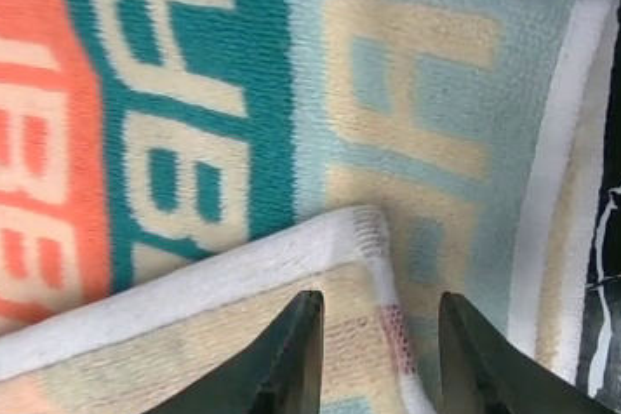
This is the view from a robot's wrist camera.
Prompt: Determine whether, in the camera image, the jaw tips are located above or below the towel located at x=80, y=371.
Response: Above.

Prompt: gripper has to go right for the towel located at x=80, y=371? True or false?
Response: False.

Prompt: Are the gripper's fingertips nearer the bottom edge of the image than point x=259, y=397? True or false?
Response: False.

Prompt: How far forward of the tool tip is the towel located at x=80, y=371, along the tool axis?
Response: 1.4 centimeters.

